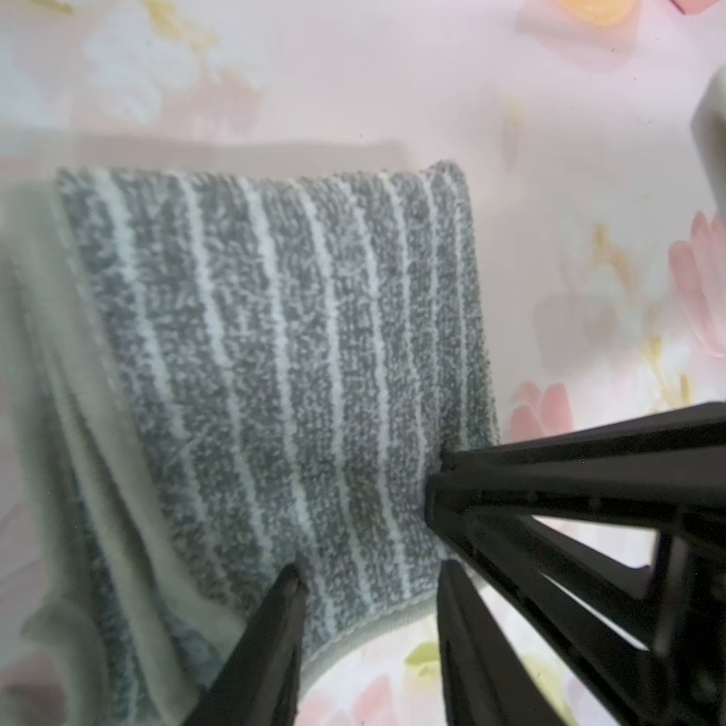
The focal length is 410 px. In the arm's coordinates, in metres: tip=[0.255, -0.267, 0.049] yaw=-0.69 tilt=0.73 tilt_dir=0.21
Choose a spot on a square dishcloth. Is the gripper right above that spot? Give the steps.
Square dishcloth: pixel (276, 377)
Spot straight below the gripper: (331, 548)
Offset right in the picture ≈ -0.021 m
Offset up in the picture ≈ 0.045 m
Picture right, in the arm's axes = (cos(yaw), sin(yaw)) = (cos(-0.69), sin(-0.69)) = (0.771, -0.637)
Picture up, in the arm's axes = (-sin(yaw), cos(yaw)) = (0.637, 0.771)
Move = offset right · picture right + offset up · picture up = -0.021 · (0.771, -0.637) + 0.045 · (0.637, 0.771) = (0.012, 0.048) m
New position = tip + move = (0.255, -0.267) + (0.012, 0.048) = (0.267, -0.219) m
Distance to move = √(0.012² + 0.048²) = 0.049 m
Lined up (within 0.02 m)? 0.049 ≥ 0.02, so no
